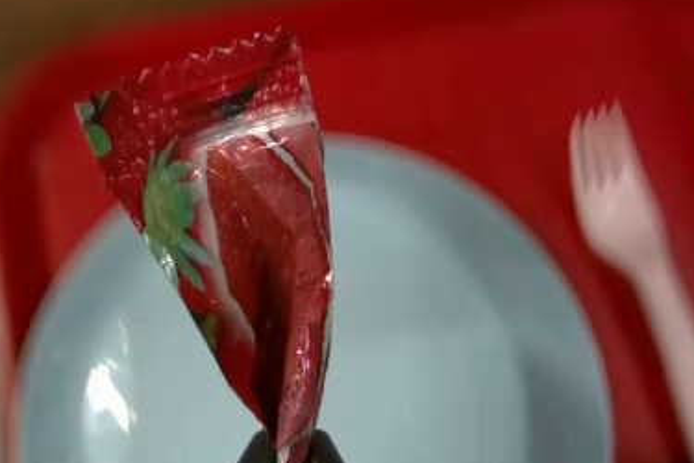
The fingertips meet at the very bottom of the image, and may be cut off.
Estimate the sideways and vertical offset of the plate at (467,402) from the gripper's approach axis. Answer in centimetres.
right by 5.8cm, down by 6.4cm
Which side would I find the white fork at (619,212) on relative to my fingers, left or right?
right
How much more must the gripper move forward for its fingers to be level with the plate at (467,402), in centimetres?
about 8.8cm
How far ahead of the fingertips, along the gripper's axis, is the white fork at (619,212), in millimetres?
about 122mm
